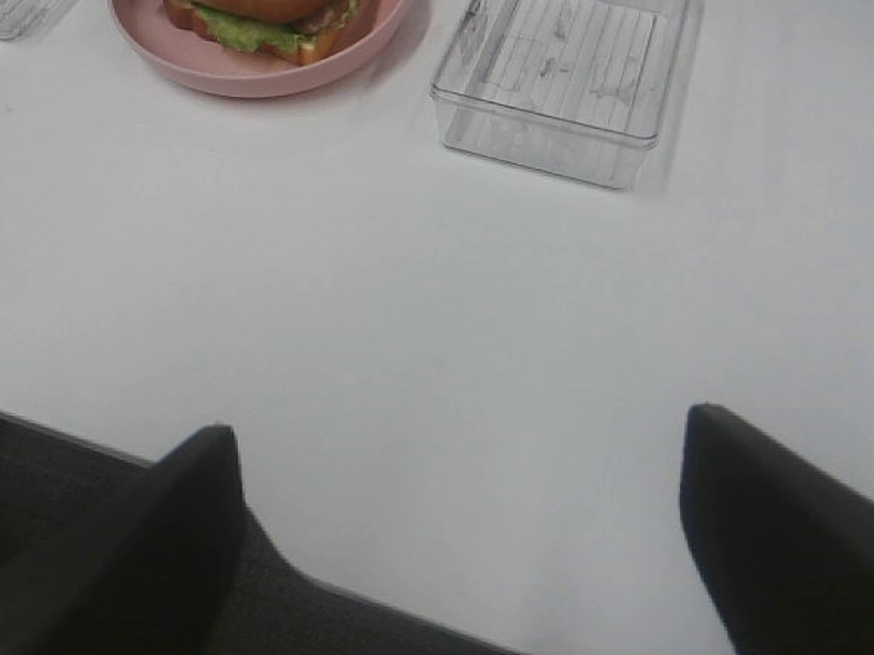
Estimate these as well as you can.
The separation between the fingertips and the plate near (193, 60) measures 44.1 cm.
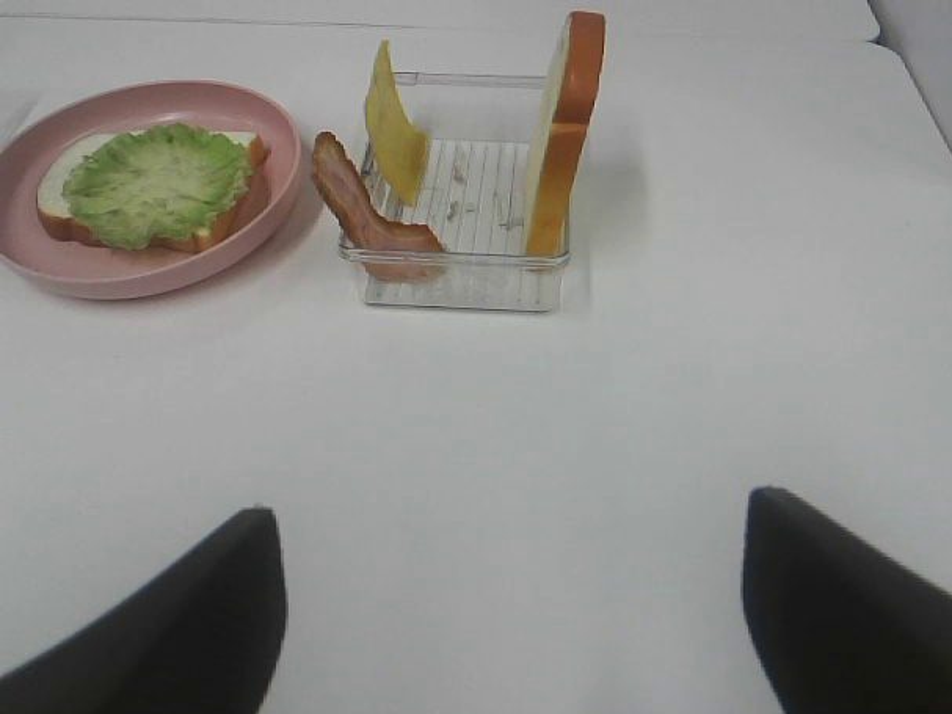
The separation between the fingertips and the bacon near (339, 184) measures 35.2 cm.
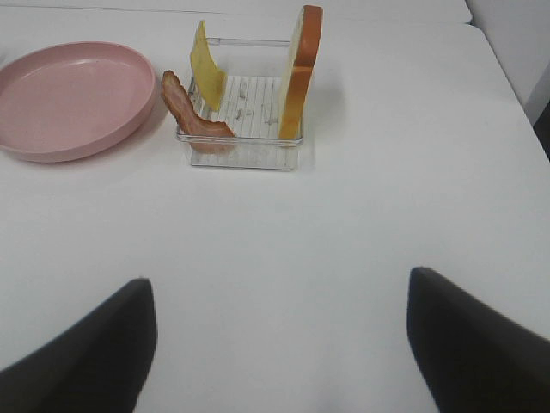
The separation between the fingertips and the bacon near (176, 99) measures 35.4 cm.
